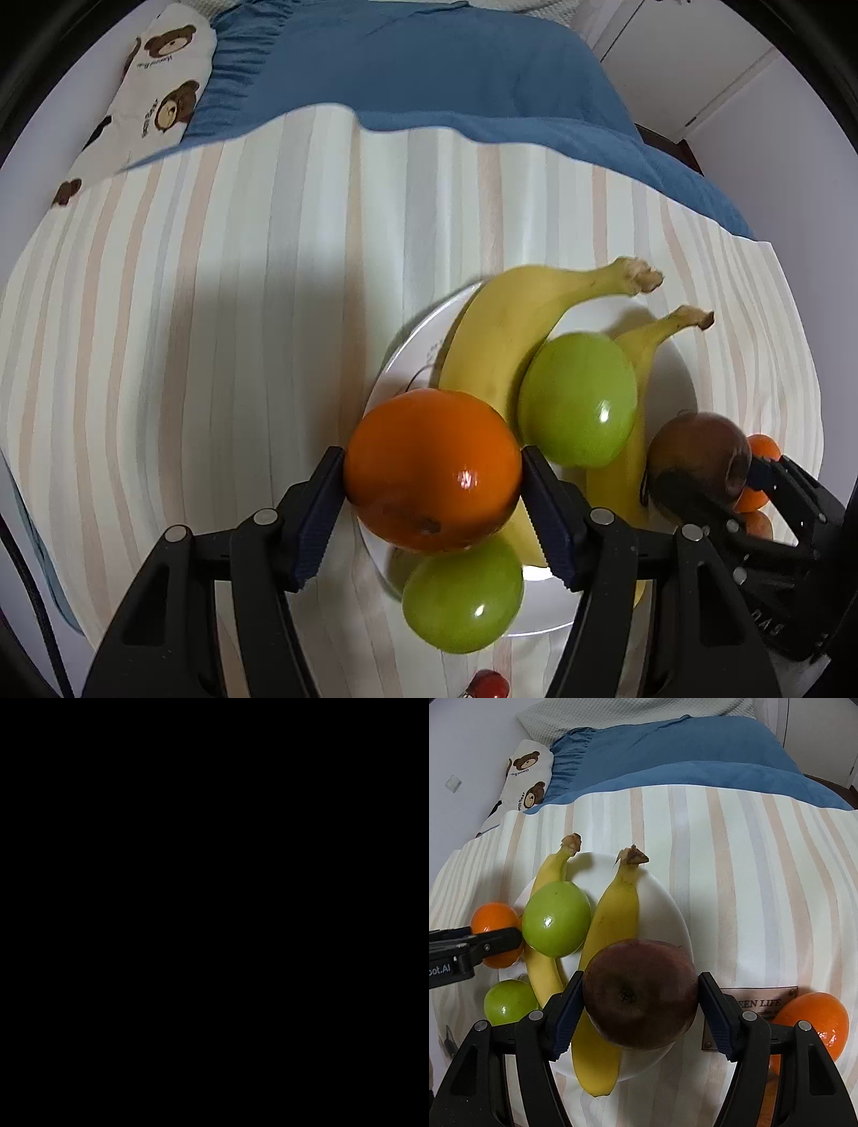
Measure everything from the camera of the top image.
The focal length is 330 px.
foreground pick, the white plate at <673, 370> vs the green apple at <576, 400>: The green apple
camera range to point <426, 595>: 3.9 inches
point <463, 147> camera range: 5.1 inches
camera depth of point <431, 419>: 3.6 inches
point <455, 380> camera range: 4.9 inches
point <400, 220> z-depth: 5.0 inches
